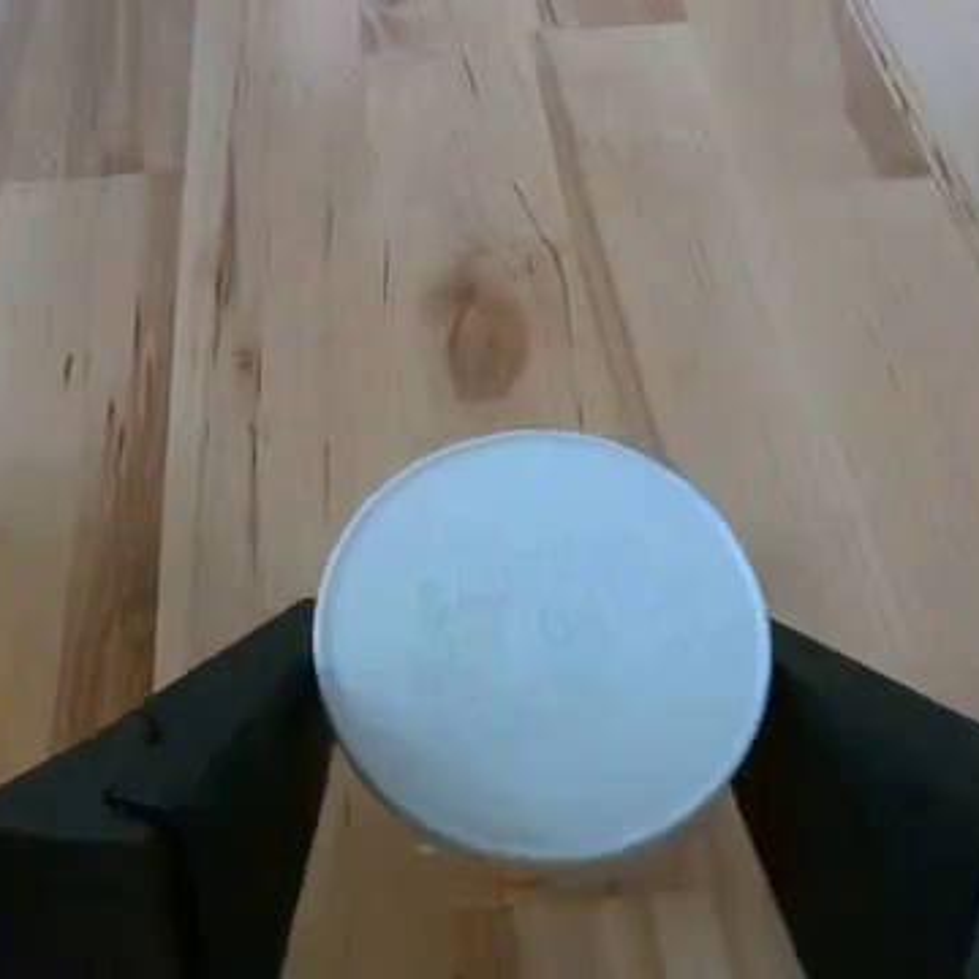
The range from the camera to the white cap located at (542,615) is 3.3in.
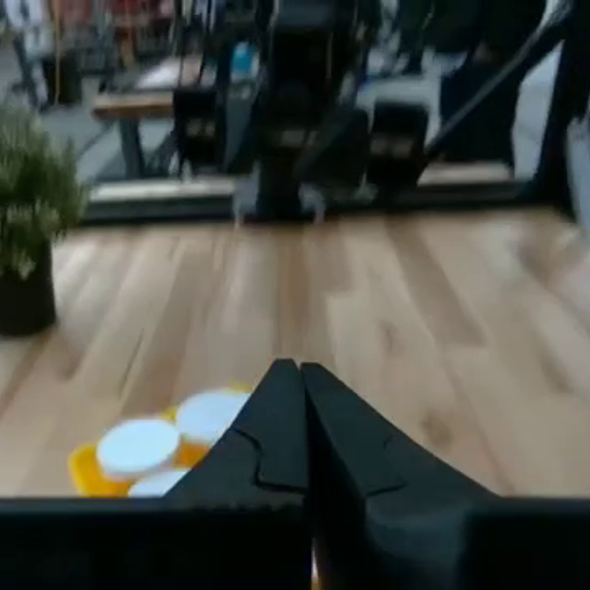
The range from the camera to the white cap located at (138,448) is 11.0in.
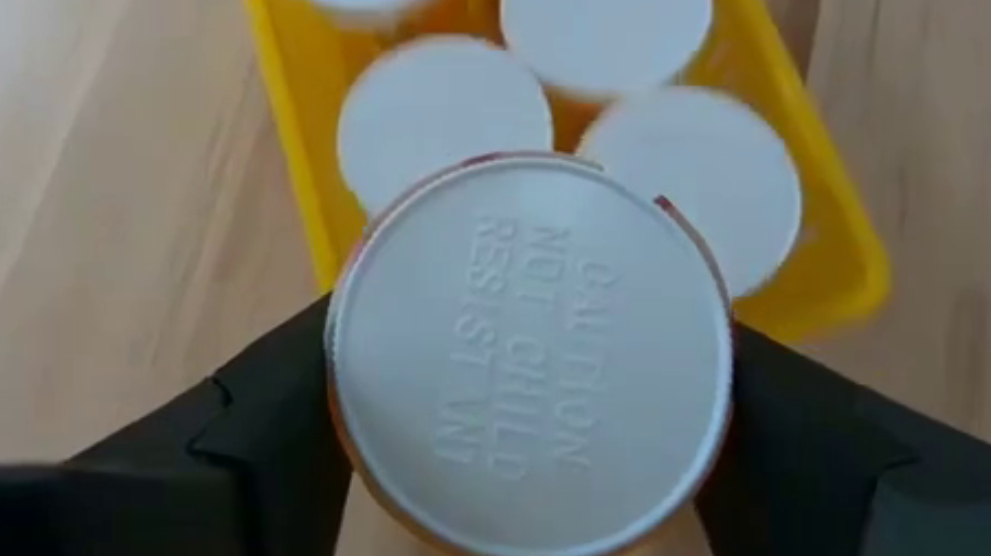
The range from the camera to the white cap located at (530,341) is 3.0in.
